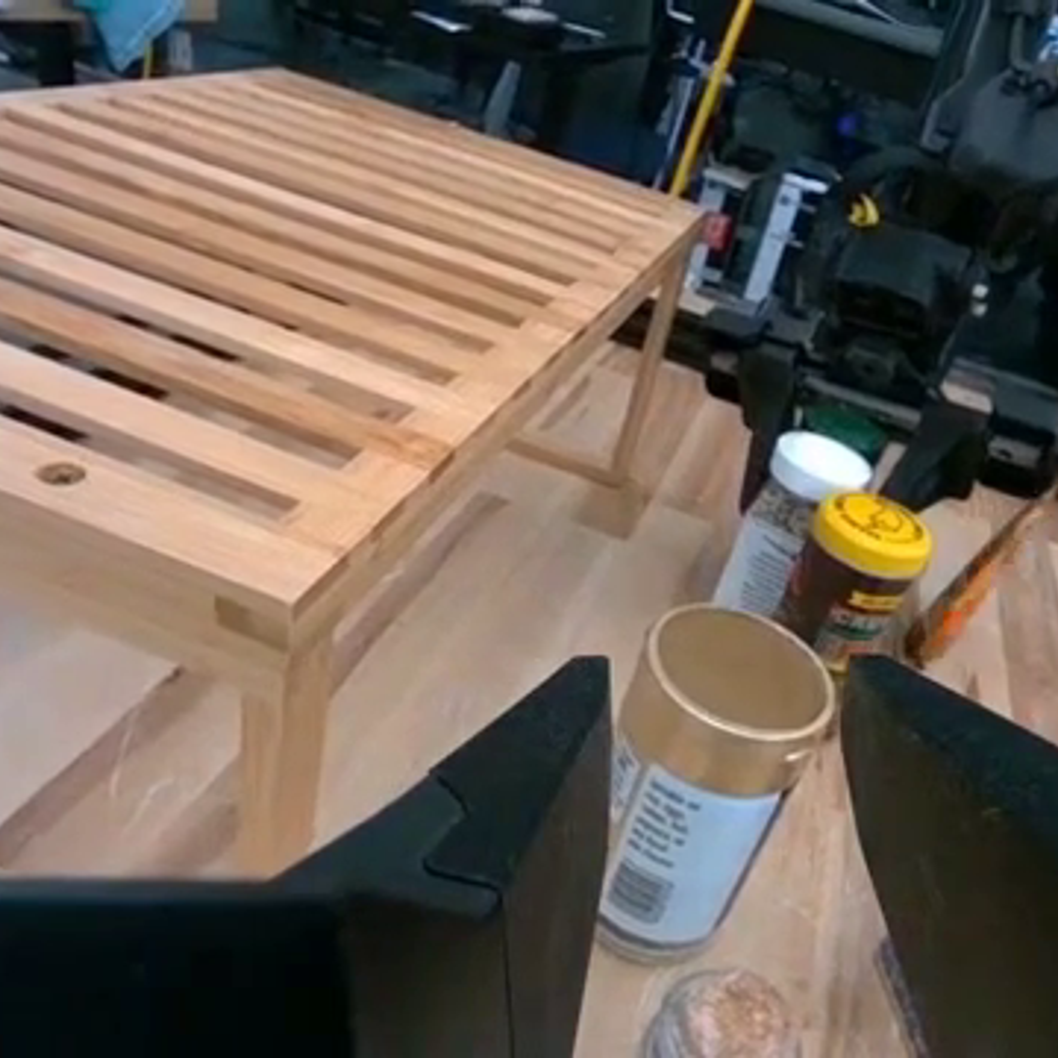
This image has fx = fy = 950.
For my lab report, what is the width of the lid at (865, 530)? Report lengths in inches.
1.8 in
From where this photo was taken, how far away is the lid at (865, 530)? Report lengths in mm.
387 mm
